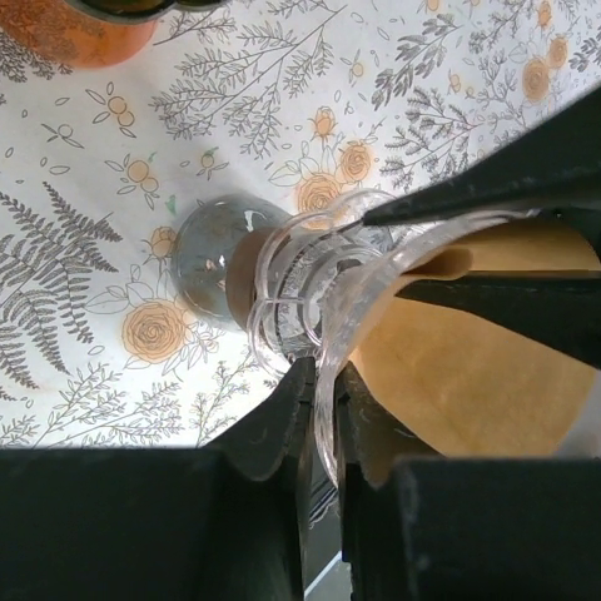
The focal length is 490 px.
**how far do I still have to push forward to be even with the brown paper coffee filter @ (473,387)
Answer in inches.**
about 0.3 inches

**How far does the brown paper coffee filter @ (473,387) sit to either side of the jaws (inches)?**
right: 2.1 inches

